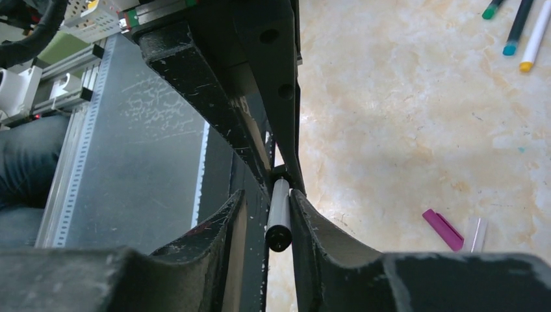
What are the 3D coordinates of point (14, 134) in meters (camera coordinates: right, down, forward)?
(-0.725, -0.066, 0.771)

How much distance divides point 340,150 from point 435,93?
0.389 feet

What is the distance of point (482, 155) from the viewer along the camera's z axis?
26.6 centimetres

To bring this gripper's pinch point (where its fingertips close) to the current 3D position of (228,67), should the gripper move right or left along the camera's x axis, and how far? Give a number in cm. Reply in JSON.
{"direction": "left", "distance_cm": 1.9}

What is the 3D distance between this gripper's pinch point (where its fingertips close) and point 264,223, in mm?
220

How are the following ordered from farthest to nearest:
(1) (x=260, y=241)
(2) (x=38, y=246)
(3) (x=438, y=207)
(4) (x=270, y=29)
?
1. (2) (x=38, y=246)
2. (1) (x=260, y=241)
3. (3) (x=438, y=207)
4. (4) (x=270, y=29)

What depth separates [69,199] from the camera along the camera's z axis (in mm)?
598

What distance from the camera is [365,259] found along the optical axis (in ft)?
0.213

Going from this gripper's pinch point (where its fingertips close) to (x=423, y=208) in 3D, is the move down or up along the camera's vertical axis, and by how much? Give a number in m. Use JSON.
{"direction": "down", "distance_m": 0.030}

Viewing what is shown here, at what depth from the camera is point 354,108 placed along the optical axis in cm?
34.3

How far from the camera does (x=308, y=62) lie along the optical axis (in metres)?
0.396

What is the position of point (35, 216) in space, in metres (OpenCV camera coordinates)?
(-0.603, 0.146, 0.697)

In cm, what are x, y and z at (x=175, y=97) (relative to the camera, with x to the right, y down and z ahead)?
(-18.2, -11.1, 51.2)

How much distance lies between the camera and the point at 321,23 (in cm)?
40.3

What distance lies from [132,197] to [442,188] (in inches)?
18.74

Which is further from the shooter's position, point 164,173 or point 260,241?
point 164,173

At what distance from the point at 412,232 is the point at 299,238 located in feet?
0.732

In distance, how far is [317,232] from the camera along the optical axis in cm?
9.0

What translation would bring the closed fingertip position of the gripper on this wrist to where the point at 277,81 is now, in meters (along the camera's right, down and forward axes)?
(0.005, -0.055, -0.021)

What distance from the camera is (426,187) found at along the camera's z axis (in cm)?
28.2

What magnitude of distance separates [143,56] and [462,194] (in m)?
0.288

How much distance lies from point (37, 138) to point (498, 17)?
96.9 centimetres

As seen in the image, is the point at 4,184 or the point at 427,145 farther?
the point at 4,184

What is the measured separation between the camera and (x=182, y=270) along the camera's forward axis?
4.3cm

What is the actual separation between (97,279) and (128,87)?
665mm

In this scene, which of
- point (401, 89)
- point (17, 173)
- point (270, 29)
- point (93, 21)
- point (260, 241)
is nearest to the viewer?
point (270, 29)
